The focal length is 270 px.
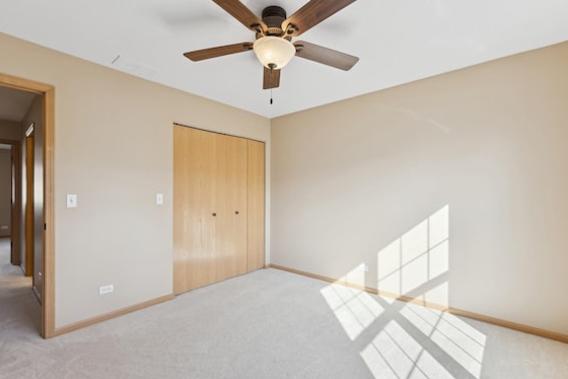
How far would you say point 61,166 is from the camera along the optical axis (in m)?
2.42

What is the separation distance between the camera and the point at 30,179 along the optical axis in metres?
3.91

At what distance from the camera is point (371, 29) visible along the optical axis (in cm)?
216

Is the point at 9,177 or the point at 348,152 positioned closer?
the point at 348,152

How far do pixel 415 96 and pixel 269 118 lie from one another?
226cm

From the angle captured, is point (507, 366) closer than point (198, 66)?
Yes

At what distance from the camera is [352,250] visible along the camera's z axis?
361 centimetres

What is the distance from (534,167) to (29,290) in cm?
574

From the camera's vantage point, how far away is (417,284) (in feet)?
10.0

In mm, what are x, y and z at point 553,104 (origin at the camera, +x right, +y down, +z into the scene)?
(2291, -715, 2409)

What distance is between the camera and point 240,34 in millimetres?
2226

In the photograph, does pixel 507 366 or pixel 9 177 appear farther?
pixel 9 177

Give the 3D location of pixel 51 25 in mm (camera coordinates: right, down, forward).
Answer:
(-1763, -1234, 2105)

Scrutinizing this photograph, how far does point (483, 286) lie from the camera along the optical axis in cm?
267

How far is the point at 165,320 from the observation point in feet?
8.59

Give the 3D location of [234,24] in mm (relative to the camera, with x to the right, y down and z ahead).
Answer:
(-369, -1222, 2093)

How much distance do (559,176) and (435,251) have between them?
1.19 metres

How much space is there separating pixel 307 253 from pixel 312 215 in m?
0.59

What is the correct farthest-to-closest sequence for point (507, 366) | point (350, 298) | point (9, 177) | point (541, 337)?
point (9, 177), point (350, 298), point (541, 337), point (507, 366)

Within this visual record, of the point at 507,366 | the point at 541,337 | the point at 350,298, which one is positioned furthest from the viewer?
the point at 350,298

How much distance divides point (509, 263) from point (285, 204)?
2.81 meters

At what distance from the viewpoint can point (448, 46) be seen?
241cm

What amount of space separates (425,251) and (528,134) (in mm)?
1424
